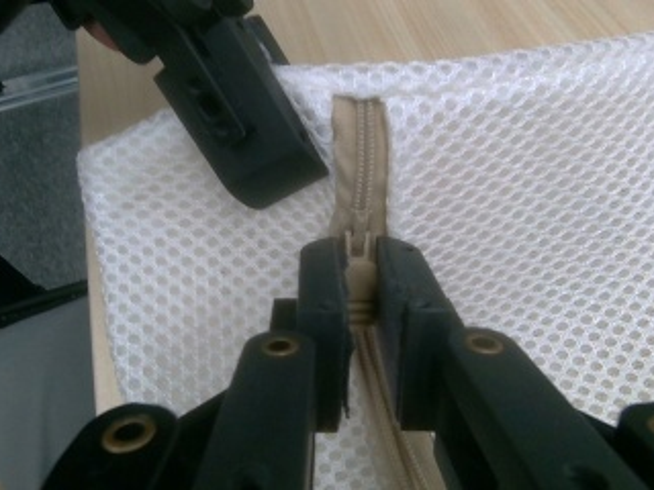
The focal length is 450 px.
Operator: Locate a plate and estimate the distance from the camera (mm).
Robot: I don't see the plate anywhere in the frame.
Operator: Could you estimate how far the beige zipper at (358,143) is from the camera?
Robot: 121 mm
